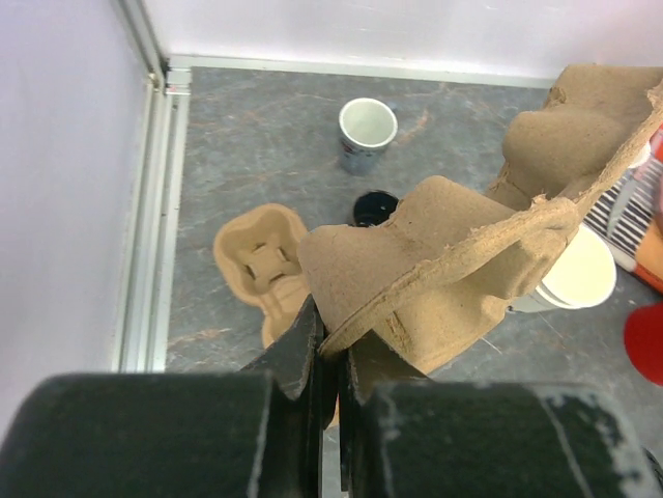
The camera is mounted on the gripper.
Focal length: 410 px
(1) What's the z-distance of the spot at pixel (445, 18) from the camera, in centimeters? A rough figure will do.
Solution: roughly 56 centimeters
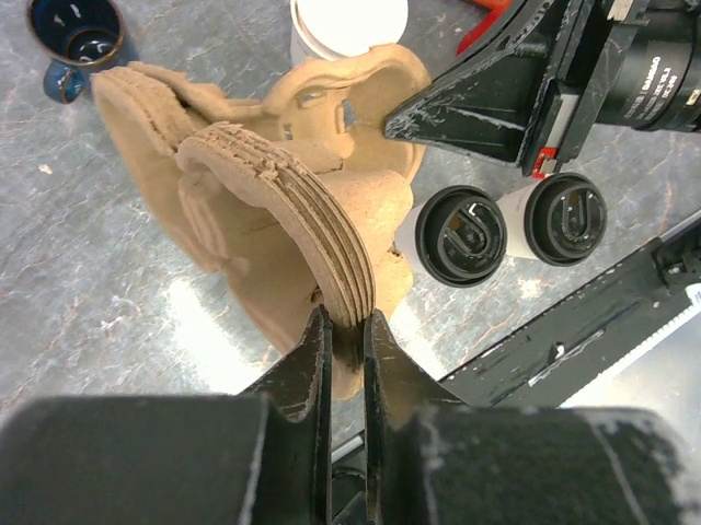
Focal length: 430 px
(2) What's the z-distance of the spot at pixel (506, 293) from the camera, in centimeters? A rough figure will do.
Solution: roughly 52 centimeters
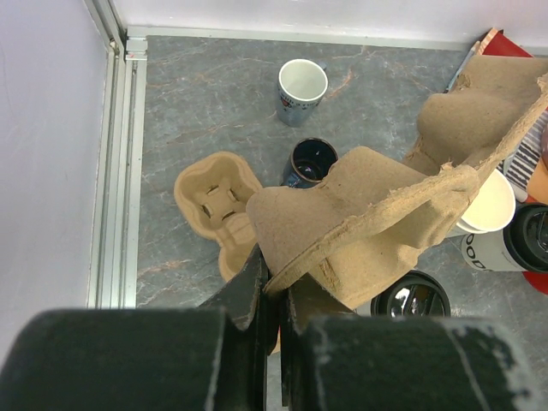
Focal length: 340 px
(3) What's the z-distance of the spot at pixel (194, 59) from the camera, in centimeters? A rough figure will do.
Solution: roughly 55 centimeters
